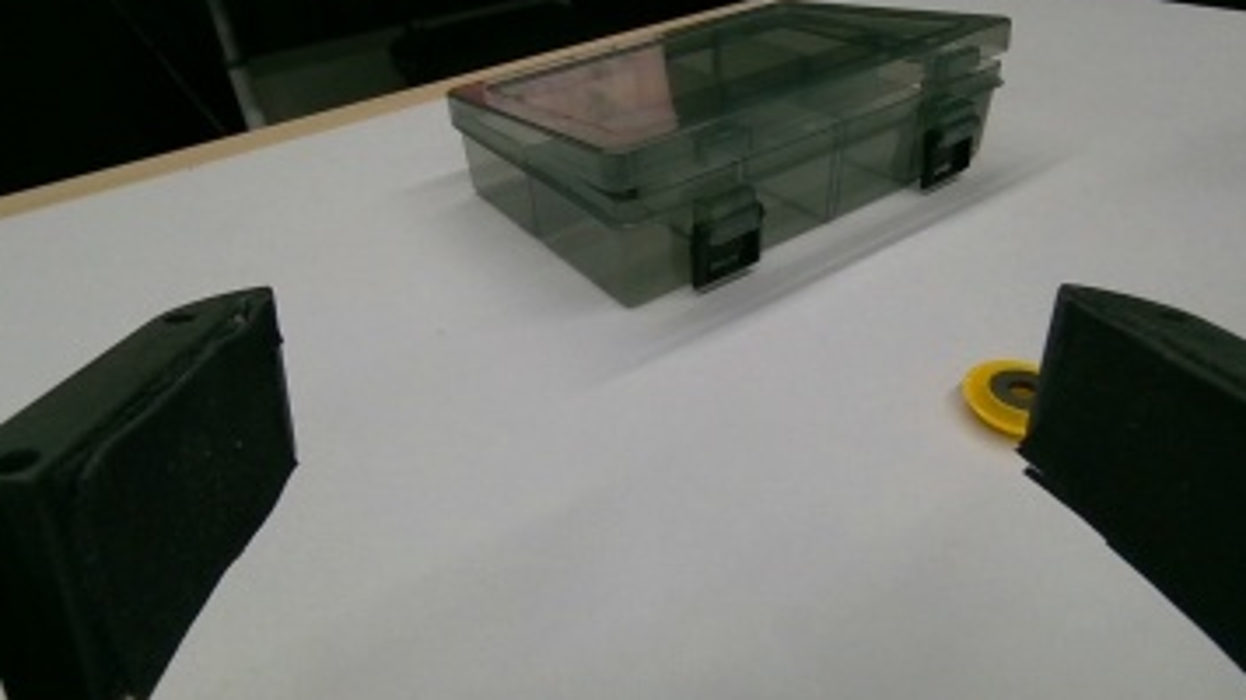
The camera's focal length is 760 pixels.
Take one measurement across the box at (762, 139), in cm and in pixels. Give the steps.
Physical size ≈ 21.3 cm
Endpoints: (501, 209), (998, 76)
Size in pixels = √((998 - 501)² + (209 - 76)²) = 514 px
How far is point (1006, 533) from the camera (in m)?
0.17
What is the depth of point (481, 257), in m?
0.30
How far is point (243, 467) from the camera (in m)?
0.08
